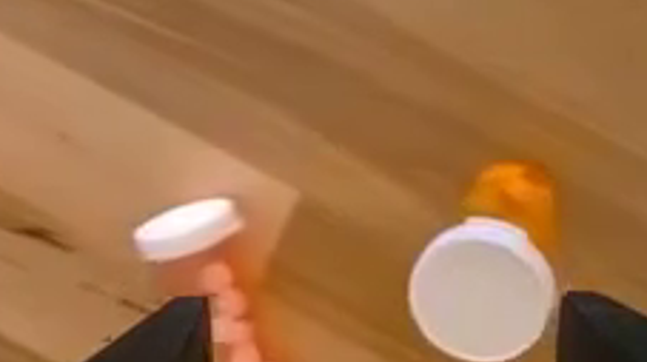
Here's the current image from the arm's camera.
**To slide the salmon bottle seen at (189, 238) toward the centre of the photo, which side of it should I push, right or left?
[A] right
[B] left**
[B]

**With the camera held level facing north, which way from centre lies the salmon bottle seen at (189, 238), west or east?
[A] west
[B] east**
[A]

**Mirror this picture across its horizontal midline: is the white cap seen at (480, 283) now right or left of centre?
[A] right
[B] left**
[A]

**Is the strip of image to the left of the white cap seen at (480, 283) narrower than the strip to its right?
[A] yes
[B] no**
[B]

